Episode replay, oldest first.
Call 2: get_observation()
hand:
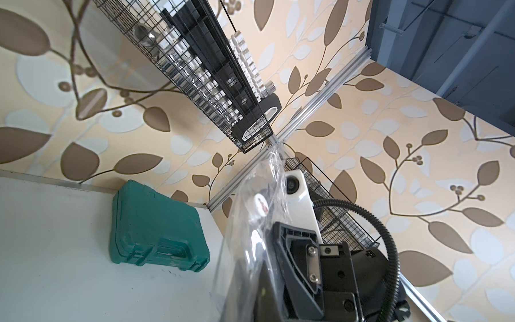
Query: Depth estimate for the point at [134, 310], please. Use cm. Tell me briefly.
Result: Roughly 33.6 cm.
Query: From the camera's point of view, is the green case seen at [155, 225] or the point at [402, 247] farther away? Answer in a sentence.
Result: It would be the point at [402, 247].
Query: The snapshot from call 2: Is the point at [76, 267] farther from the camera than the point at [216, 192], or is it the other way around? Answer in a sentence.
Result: My answer is the point at [216, 192].
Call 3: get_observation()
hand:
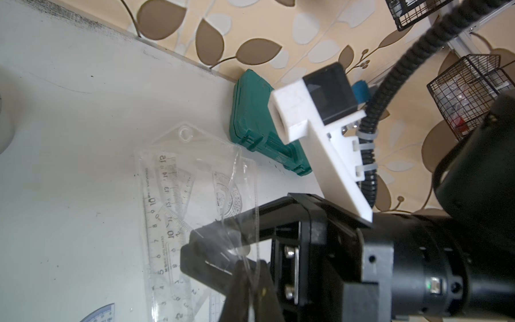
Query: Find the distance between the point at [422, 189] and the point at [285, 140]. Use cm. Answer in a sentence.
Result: It comes to 65.8 cm.
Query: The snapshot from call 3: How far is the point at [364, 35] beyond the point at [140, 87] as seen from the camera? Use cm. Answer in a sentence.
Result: Depth difference is 18.5 cm.
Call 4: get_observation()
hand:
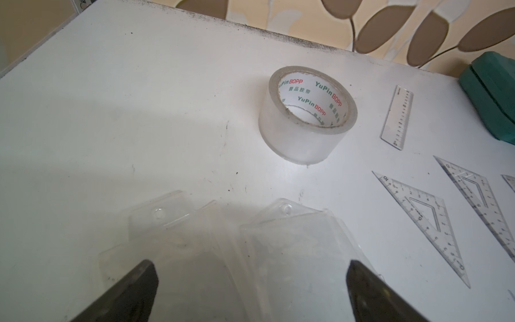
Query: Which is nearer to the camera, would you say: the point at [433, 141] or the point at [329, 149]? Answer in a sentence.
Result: It's the point at [329, 149].
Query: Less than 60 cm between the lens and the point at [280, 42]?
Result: yes
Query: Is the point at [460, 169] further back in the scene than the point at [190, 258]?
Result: yes
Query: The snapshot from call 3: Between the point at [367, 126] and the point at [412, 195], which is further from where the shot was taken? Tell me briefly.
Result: Looks like the point at [412, 195].
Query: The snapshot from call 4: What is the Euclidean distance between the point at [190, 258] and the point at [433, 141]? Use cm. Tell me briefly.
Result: 34.8 cm or so.
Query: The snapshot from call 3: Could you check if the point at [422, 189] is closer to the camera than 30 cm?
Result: no
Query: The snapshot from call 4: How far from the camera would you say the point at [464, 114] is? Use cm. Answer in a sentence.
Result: Its depth is about 34.9 cm.
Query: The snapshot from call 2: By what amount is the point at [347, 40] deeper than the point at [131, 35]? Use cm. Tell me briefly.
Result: Approximately 51.7 cm.
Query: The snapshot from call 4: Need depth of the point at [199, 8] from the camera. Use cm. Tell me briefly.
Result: Somewhere near 36.4 cm.
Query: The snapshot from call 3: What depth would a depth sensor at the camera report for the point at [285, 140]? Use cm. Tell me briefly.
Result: 12.9 cm from the camera.
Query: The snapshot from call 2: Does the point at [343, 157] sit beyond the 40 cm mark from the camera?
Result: yes
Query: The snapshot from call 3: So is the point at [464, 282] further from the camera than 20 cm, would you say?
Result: no
